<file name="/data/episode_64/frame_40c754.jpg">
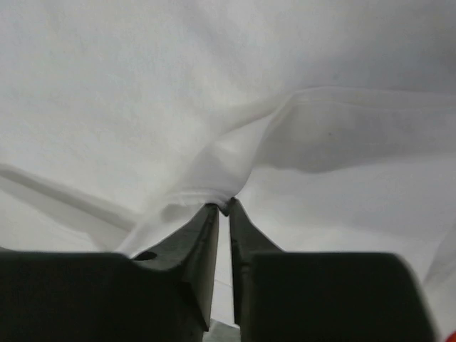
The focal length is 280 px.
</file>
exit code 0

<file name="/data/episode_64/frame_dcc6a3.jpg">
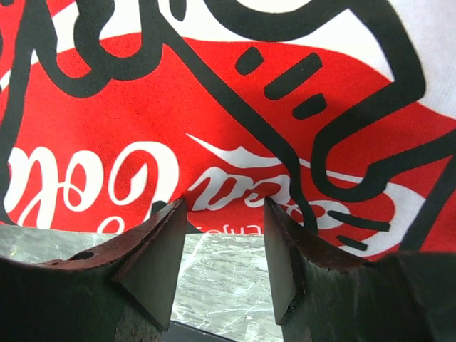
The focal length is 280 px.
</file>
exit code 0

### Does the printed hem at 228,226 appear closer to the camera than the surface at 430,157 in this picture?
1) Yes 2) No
2

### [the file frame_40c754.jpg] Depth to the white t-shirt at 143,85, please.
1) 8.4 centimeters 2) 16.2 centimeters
2

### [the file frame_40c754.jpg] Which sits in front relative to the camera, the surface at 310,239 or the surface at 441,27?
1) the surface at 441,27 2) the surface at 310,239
1

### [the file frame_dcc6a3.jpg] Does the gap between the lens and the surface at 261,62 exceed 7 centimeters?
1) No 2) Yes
2

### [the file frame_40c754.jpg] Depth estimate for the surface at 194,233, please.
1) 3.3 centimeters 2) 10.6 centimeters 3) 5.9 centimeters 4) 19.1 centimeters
2

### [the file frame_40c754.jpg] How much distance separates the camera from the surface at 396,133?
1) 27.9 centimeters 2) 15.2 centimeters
2

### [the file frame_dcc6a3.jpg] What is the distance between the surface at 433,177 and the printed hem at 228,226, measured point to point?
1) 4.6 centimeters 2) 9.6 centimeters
2

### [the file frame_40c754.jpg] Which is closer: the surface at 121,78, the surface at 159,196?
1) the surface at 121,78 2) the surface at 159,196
1

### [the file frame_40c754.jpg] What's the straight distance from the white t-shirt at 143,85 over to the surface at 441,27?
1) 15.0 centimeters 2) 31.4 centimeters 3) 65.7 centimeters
1

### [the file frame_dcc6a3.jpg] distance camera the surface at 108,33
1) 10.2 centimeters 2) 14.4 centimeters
1

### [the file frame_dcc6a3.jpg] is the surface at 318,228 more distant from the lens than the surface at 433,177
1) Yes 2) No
1

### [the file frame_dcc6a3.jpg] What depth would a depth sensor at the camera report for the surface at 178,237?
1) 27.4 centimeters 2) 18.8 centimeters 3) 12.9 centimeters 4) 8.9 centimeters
3

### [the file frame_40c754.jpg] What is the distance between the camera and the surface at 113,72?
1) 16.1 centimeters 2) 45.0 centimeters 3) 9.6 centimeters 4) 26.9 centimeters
1

